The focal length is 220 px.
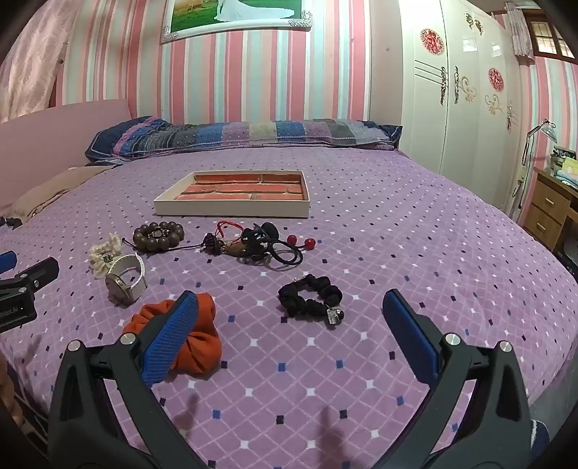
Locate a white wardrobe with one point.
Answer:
(466, 90)

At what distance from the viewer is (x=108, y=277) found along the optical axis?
0.663ft

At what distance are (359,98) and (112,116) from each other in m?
2.204

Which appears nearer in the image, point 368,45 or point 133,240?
point 133,240

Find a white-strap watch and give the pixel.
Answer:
(125,280)

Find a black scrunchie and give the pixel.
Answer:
(313,296)

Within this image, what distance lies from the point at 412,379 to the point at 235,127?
1397 millimetres

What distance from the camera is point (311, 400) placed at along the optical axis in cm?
14.6

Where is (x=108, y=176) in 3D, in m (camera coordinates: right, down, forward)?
(-0.893, -0.267, 0.822)

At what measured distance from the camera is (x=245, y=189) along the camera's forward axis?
0.574m

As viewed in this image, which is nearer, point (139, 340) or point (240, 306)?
point (139, 340)

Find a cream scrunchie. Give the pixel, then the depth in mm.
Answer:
[100,254], 276 mm

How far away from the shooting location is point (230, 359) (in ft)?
0.577

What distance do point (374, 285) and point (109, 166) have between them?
1.445 m

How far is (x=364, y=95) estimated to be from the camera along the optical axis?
1641 millimetres

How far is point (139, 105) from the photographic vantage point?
1.546 metres

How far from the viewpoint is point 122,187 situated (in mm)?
648

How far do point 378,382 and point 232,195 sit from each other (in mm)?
488

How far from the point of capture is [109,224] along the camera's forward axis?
0.389m

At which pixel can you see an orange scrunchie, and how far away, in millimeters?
(197, 339), 164 millimeters

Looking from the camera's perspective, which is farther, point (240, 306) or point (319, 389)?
point (240, 306)

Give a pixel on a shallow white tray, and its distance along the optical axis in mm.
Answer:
(231,211), 428 mm

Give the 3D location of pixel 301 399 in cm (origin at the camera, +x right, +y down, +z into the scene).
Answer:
(1.1, 14.2, 14.7)
